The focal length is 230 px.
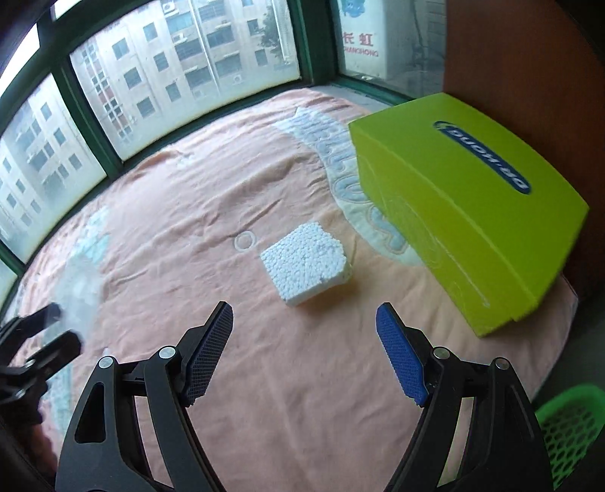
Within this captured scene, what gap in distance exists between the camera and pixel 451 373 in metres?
0.058

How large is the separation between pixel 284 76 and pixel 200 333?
682 mm

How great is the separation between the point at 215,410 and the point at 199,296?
0.113 metres

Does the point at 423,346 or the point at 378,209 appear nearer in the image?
the point at 423,346

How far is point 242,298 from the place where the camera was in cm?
20.3

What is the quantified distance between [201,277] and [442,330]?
23.0 cm

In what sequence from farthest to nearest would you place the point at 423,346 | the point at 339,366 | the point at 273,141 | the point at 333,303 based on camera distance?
1. the point at 273,141
2. the point at 333,303
3. the point at 339,366
4. the point at 423,346

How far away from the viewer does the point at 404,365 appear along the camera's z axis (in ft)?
0.254

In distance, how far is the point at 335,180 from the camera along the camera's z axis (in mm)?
278

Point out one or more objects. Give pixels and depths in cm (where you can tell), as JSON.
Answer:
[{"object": "lime green box", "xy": [465, 212], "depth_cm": 11.3}, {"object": "white foam block", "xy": [308, 263], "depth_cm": 18.2}, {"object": "green mesh basket", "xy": [571, 428]}, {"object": "brown panel", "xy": [511, 45]}]

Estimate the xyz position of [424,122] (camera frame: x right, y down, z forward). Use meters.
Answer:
(0.107, -0.110, 0.168)

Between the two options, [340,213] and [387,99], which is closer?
[340,213]

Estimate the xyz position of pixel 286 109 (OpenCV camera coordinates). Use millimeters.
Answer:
(-39, -290, 443)

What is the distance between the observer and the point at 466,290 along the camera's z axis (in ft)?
0.459

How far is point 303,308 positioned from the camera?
188 mm

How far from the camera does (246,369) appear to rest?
6.44 inches

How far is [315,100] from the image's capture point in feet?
1.462

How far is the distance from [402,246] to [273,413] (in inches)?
7.20
